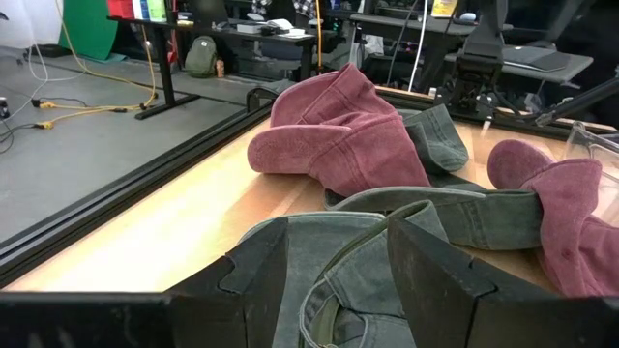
**Compute the depth difference, the surface at (x=24, y=24) minus the surface at (x=5, y=227). Measure in metres.**
3.04 meters

**depth from camera for the surface at (x=129, y=34)
Measure in metres.**
4.98 meters

**Now find how far the surface at (x=452, y=305) is from the surface at (x=5, y=227). Measure in metres.**
2.33 meters

